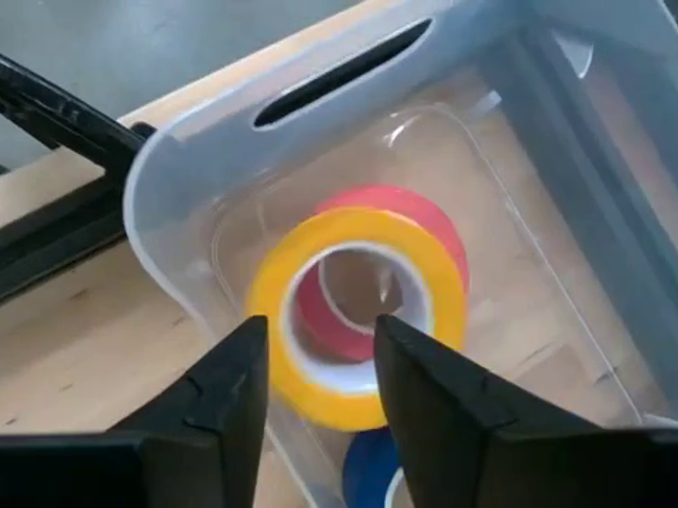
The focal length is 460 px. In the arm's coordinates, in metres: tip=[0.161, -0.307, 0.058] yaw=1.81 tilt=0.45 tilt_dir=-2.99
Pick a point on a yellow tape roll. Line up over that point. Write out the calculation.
Yellow tape roll: pixel (326, 392)
Where the gripper would land: (317, 326)
Error right in the picture ~ 0.002 m
Error up in the picture ~ -0.018 m
Picture right, in the arm's axes = (cos(yaw), sin(yaw)) = (cos(1.81), sin(1.81)) = (-0.237, 0.972)
Picture up, in the arm's axes = (-sin(yaw), cos(yaw)) = (-0.972, -0.237)
Move = error right * picture right + error up * picture up = 0.002 * (-0.237, 0.972) + (-0.018) * (-0.972, -0.237) = (0.017, 0.006) m
Goal = tip + move = (0.161, -0.307) + (0.017, 0.006) = (0.178, -0.301) m
Length of the move = sqrt(0.017**2 + 0.006**2) = 0.018 m
Lined up to begin with (within 0.02 m)? 0.018 < 0.02, so yes
